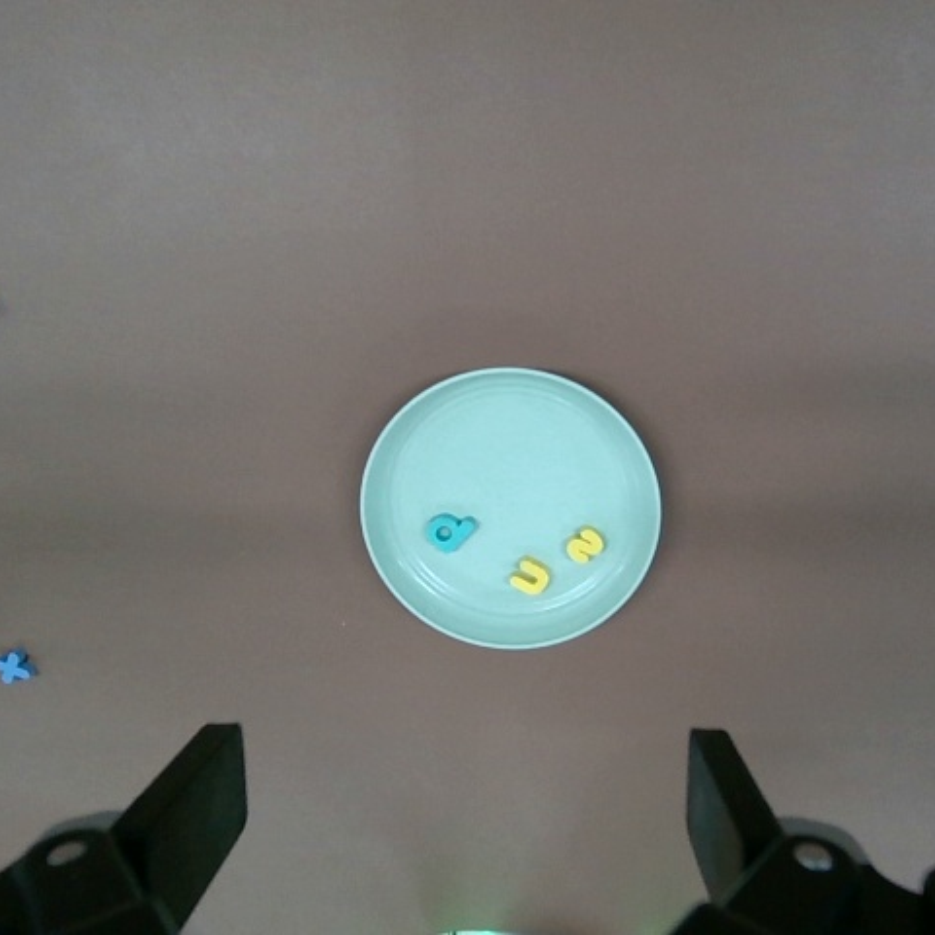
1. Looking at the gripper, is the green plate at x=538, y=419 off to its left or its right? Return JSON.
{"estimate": "right"}
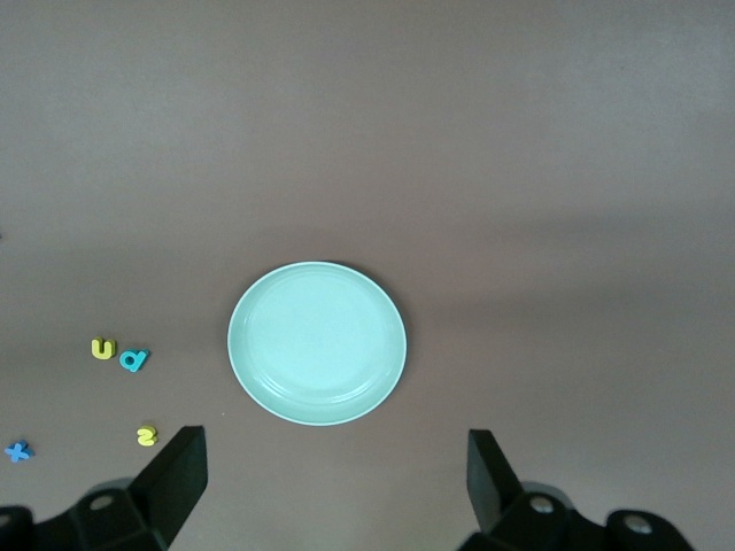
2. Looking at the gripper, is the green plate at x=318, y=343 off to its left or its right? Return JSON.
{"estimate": "left"}
